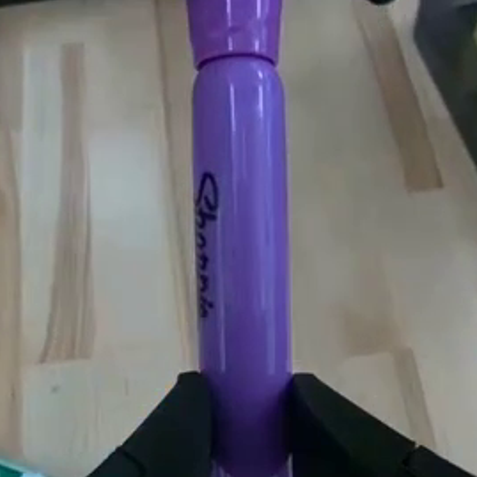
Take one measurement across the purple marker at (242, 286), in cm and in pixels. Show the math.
Actual size ≈ 1.6 cm
Endpoints: (198, 288), (287, 285)
Apparent size = sqrt((287 - 198)^2 + (288 - 285)^2) = 89 px
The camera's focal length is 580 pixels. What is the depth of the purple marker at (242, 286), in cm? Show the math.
Depth = focal length * actual size / apparent size = 580 * 1.6 / 89 = 10.4 cm
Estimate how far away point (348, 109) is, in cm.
37.9
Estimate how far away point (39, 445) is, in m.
0.312
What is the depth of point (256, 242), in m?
0.098
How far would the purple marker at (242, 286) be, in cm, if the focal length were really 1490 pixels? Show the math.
Depth = focal length * actual size / apparent size = 1490 * 1.6 / 89 = 26.8 cm
